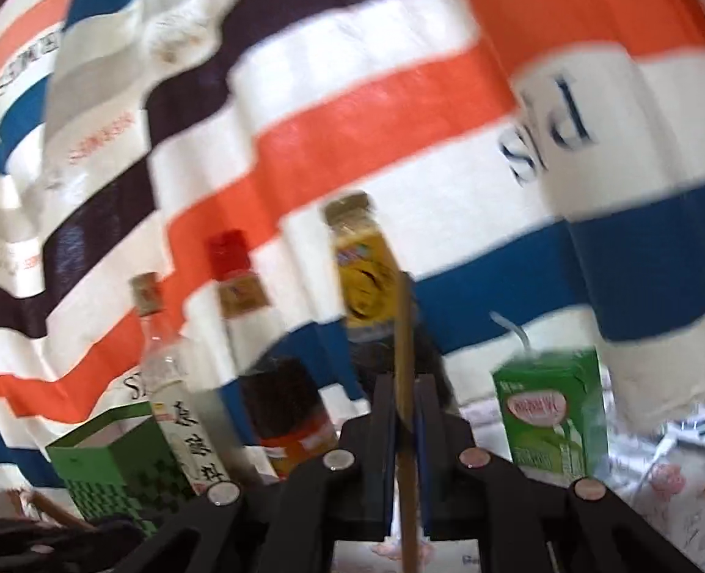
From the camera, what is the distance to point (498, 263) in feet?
0.793

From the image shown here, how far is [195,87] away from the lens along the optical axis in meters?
0.287

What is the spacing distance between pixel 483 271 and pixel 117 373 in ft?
1.423

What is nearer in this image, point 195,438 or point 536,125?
point 536,125

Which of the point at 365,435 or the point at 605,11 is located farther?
the point at 605,11

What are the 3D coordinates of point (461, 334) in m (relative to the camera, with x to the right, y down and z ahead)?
(0.078, 0.034, 0.259)

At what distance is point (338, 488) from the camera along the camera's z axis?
0.245ft

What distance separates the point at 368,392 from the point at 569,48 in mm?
228

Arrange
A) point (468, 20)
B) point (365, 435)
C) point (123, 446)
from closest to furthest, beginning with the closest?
point (365, 435), point (468, 20), point (123, 446)

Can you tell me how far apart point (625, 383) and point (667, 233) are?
0.256 ft

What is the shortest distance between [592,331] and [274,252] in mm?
247

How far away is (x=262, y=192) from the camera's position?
28.8 cm

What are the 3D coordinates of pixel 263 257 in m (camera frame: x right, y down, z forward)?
(-0.073, -0.023, 0.301)

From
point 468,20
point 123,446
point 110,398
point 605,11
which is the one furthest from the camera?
point 110,398

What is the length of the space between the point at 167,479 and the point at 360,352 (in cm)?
24.6

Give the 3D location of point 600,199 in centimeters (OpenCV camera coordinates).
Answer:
(10.9, -4.0, 13.6)

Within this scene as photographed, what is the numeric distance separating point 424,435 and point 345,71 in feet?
0.775

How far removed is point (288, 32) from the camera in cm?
22.9

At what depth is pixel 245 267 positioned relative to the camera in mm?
272

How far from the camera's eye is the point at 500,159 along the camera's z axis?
233mm

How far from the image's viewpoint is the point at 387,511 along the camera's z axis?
0.068 meters

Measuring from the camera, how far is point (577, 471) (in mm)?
189

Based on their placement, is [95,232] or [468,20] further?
[95,232]
